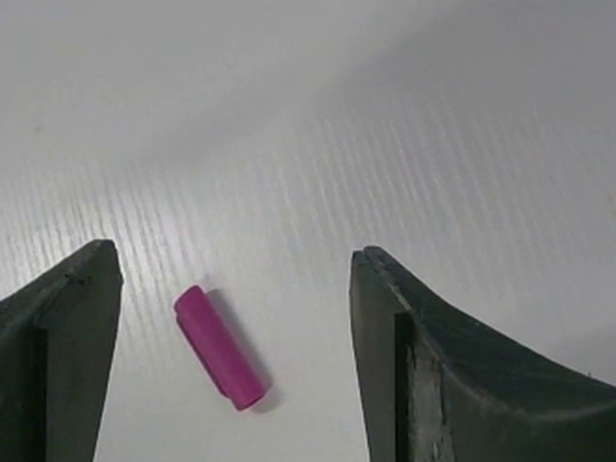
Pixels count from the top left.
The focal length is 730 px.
Find the real distance, not the image one, between point x=449, y=52 and point x=188, y=409. Report lengths in mm. -> Roughly 146 mm in a straight line.
Which of point x=524, y=264 and point x=47, y=49 is at the front, depth-wise? -> Going with point x=524, y=264.
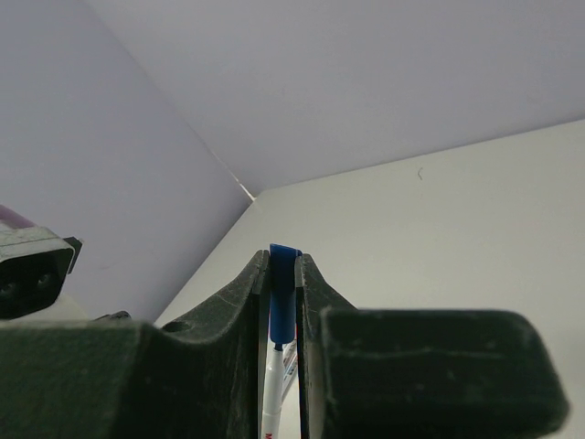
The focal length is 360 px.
Find the real distance, not the image one, between point x=457, y=83 and point x=498, y=260. Report lengths in mm. -> Roughly 282 mm in a straight line.
Which of point x=371, y=123 and point x=482, y=51 is at the front, depth-wise? -> Going with point x=482, y=51.
